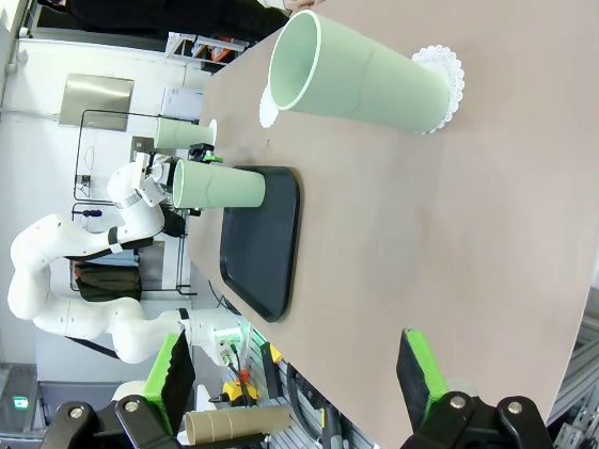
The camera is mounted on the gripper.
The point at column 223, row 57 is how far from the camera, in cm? 347 cm.
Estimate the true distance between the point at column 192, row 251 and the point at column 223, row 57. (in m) 2.88 m.
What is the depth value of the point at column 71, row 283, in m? 3.81 m.
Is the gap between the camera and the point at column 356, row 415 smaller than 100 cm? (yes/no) Yes.
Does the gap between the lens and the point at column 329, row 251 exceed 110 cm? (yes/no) No.
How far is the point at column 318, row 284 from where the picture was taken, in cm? 54 cm.
